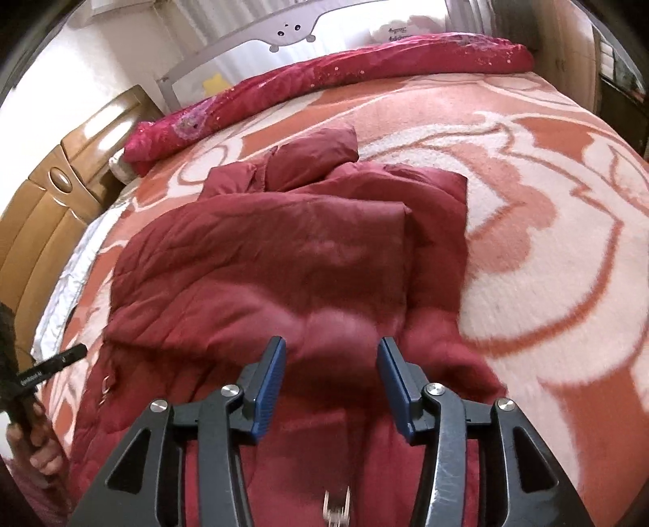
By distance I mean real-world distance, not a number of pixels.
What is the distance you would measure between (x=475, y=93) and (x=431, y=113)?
19.6 cm

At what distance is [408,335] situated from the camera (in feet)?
0.454

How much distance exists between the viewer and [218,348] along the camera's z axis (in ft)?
0.478

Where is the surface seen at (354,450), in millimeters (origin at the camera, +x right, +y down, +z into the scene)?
(14, 94, 113)

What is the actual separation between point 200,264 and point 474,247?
0.775 feet

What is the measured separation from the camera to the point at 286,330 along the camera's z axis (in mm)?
140

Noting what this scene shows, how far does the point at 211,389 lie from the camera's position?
0.527 ft

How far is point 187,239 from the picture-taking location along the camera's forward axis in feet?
0.594

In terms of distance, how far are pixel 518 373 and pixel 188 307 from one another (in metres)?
0.246

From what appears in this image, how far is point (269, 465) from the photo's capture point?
11.9 cm

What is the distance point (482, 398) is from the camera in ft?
0.352

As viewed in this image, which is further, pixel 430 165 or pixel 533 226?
pixel 430 165

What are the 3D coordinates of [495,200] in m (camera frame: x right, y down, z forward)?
(0.180, -0.085, 0.219)

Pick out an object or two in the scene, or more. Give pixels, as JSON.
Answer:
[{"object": "wooden headboard", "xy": [48, 211]}]

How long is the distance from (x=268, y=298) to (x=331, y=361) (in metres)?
0.059

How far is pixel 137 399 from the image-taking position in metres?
0.170

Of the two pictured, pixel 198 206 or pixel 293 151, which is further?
pixel 293 151
